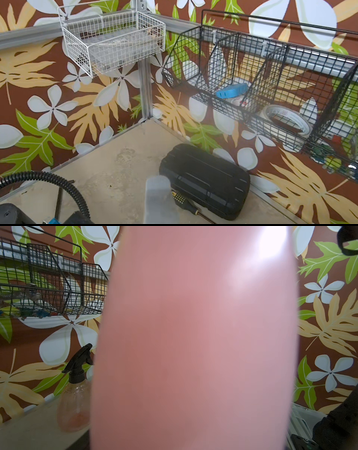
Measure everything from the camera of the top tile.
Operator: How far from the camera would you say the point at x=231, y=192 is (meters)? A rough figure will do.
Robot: ~0.55 m
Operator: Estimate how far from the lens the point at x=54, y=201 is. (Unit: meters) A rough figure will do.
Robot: ~0.57 m
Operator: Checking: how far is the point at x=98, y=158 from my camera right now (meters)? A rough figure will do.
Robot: ~0.71 m
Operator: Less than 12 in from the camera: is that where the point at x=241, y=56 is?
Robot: no
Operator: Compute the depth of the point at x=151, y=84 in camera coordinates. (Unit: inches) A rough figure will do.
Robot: ~35 in
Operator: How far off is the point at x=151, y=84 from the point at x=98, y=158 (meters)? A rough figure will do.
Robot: ~0.36 m
